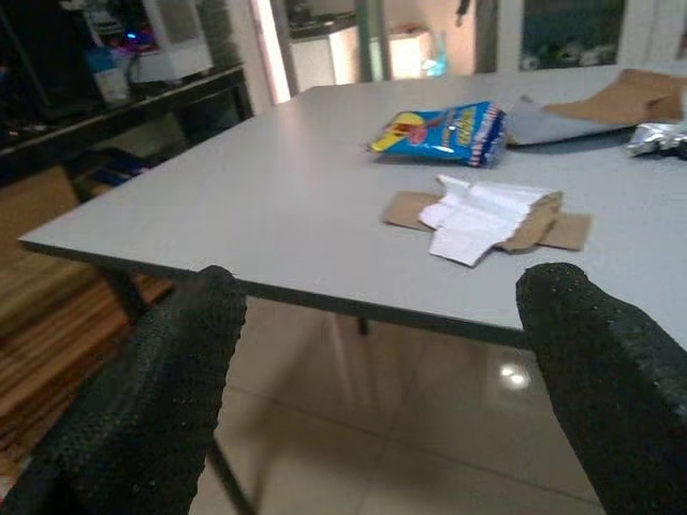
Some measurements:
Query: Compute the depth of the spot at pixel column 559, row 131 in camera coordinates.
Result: 43.7cm.
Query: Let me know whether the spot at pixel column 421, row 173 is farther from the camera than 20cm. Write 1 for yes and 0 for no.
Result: 1
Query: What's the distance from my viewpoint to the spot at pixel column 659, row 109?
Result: 46.1cm.
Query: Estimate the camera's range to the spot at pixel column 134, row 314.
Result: 56.3cm.
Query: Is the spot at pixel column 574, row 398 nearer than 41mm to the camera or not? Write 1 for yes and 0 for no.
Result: 0
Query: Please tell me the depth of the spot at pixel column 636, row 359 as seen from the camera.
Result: 6.2cm.
